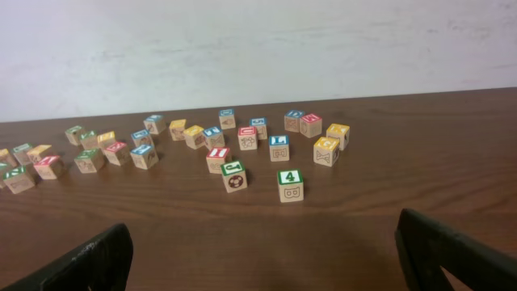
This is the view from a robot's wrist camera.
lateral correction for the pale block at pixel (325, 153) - Right.
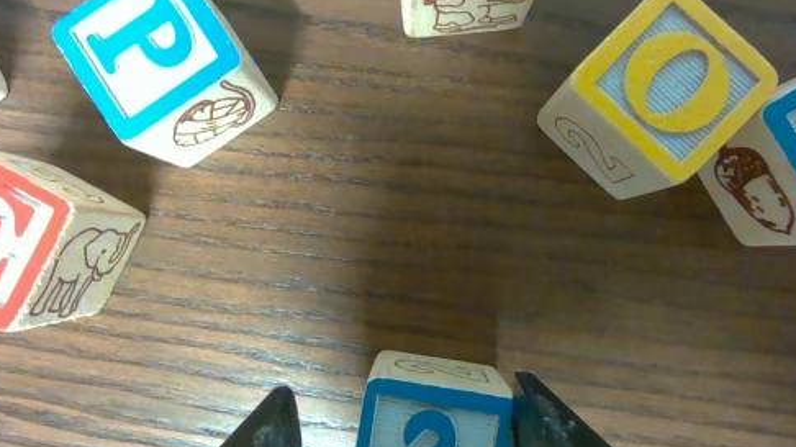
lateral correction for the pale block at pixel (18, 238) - Left.
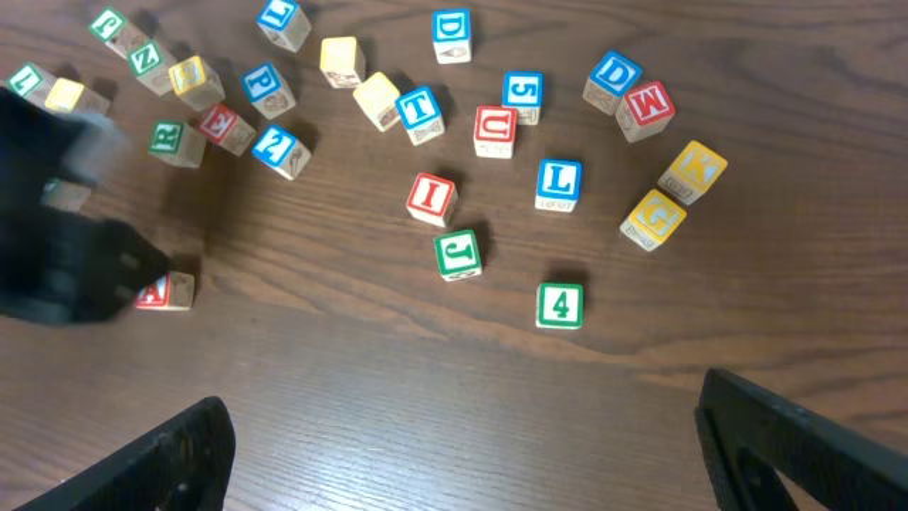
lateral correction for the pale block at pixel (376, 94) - Left.
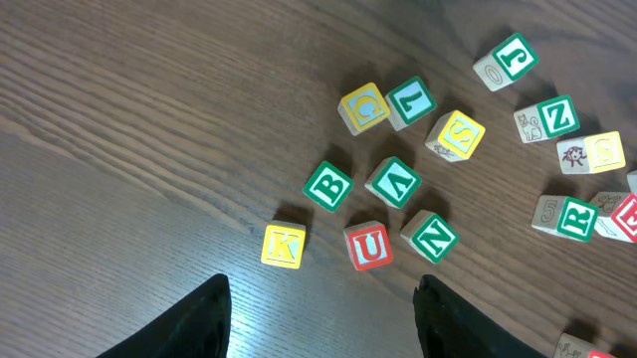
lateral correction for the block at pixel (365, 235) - Right.
